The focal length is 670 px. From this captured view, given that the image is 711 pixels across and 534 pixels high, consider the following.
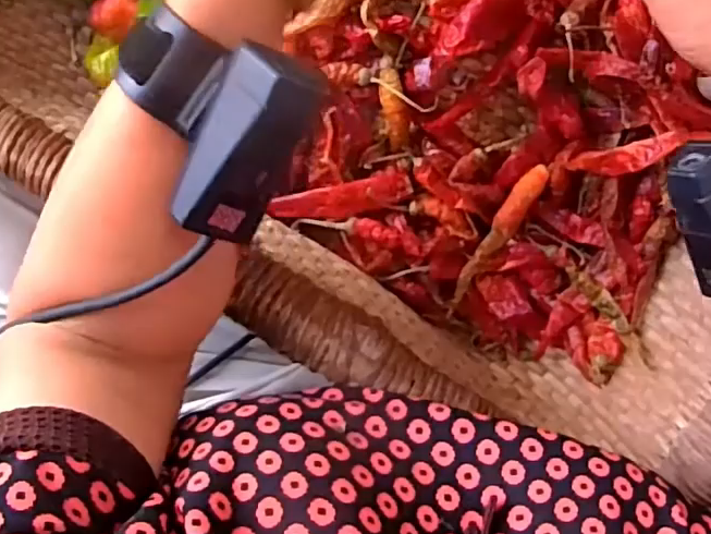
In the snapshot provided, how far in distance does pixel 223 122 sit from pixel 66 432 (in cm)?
12.5

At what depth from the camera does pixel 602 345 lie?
14.39 inches

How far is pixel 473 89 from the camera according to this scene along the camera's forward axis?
0.358 m

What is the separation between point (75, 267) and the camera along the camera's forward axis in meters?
0.249

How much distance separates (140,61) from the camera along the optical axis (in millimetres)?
233

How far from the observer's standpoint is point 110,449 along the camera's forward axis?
0.227 meters

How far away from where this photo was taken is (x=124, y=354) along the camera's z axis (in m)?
0.272

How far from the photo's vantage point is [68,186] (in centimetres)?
24.8

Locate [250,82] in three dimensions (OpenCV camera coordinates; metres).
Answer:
(-0.034, -0.058, 0.205)

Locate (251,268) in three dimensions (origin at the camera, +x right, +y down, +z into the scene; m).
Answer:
(-0.051, 0.002, 0.328)

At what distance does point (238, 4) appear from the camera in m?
0.225

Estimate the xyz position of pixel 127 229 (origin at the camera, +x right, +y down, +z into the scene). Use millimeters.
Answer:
(-86, -12, 244)

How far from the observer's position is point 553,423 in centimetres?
38.3
